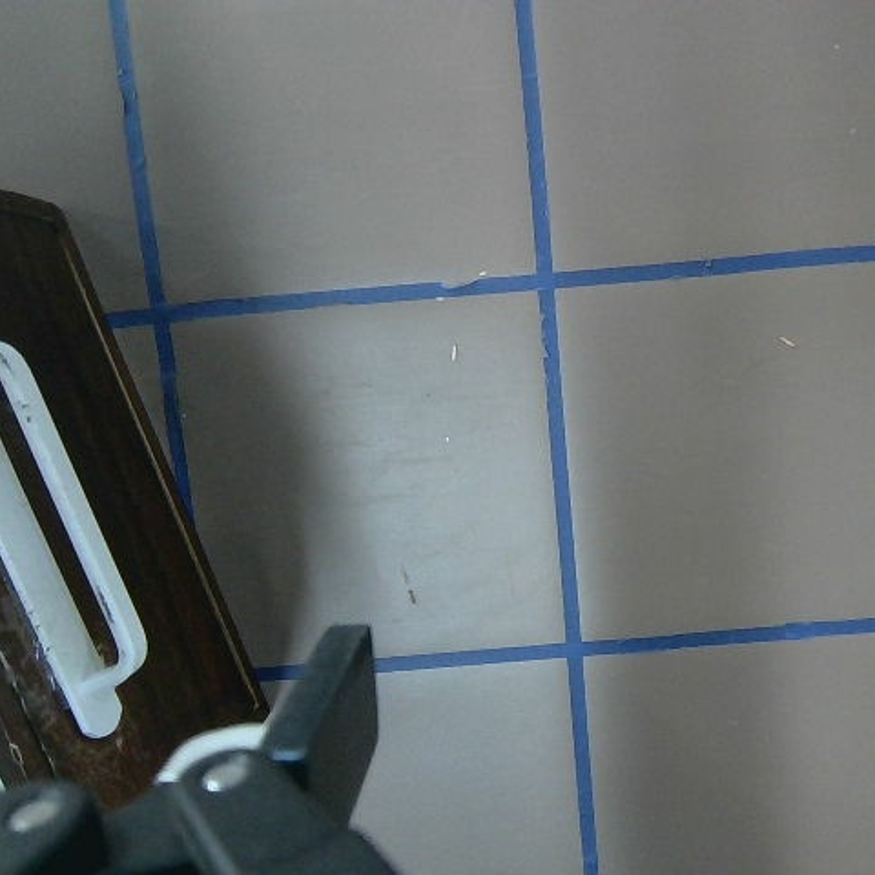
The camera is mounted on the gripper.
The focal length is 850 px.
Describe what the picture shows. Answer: A gray surface is marked into a grid with blue tape, with a dark brown wooden object bearing a white handle-like part on the left and part of a black gripper at the bottom.
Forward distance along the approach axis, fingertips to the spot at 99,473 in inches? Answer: 11.5
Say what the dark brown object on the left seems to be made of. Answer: It seems to be made of wood.
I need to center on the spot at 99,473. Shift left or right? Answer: left
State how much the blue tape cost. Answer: Can't tell from the photo.
